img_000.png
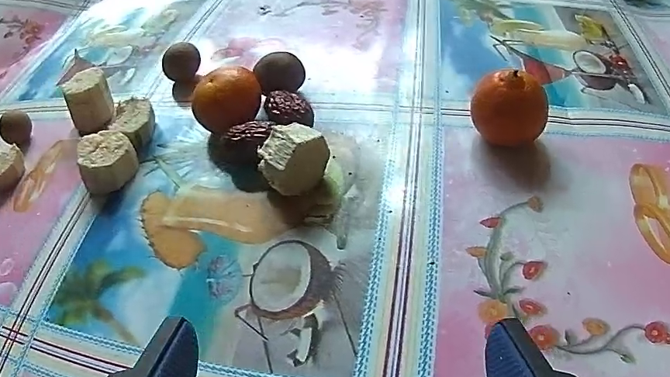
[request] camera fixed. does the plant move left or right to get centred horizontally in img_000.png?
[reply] right
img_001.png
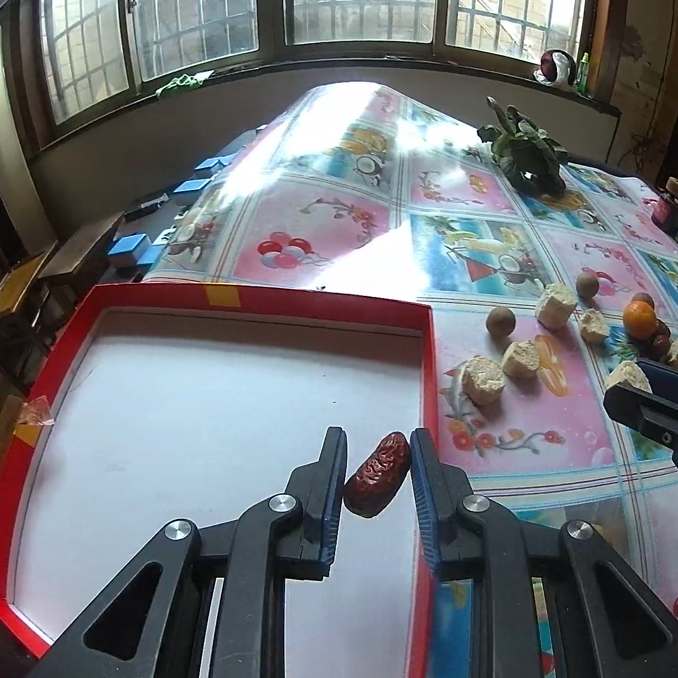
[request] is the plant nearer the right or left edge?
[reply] right
